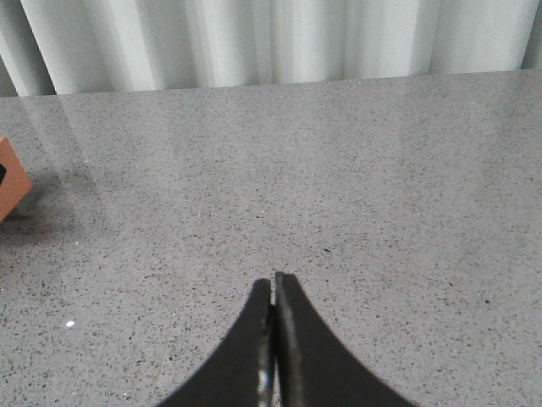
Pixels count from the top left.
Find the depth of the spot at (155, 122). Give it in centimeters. 57.0 cm
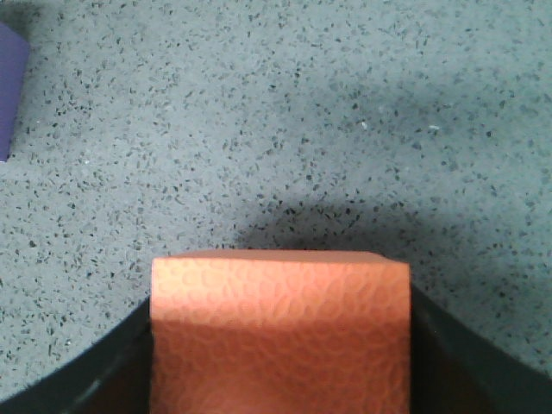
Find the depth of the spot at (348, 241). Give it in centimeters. 17.4 cm
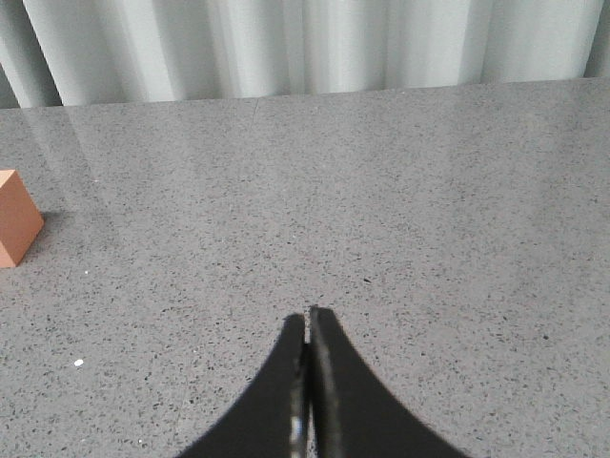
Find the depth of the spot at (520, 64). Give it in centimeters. 64.3 cm
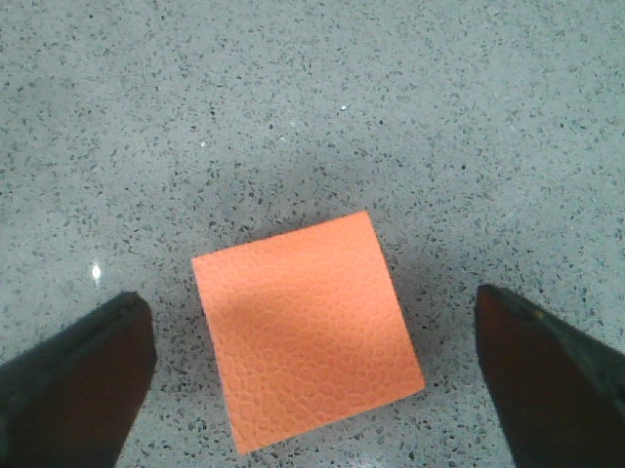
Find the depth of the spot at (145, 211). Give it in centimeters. 21.7 cm
